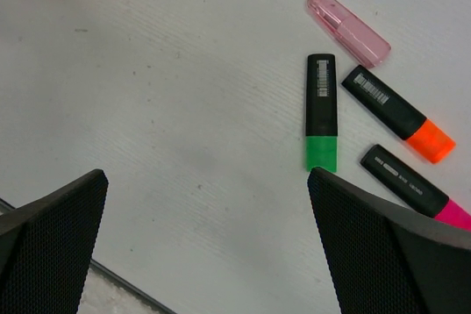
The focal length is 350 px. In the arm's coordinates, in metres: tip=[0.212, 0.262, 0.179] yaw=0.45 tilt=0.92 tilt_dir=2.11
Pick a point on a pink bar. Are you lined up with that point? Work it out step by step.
Pink bar: pixel (362, 41)
Going straight down, the gripper lands at: (231, 154)
Offset right in the picture: about 0.115 m
Offset up in the picture: about 0.099 m
Picture right, in the arm's axes = (cos(yaw), sin(yaw)) = (cos(0.45), sin(0.45)) = (0.900, 0.435)
Picture up, in the arm's axes = (-sin(yaw), cos(yaw)) = (-0.435, 0.900)
Move = offset right * picture right + offset up * picture up = 0.115 * (0.900, 0.435) + 0.099 * (-0.435, 0.900) = (0.060, 0.139) m
Goal = tip + move = (0.212, 0.262) + (0.060, 0.139) = (0.272, 0.401) m
Distance to move = sqrt(0.060^2 + 0.139^2) = 0.151 m
Lined up (within 0.02 m)? 0.151 >= 0.02, so no
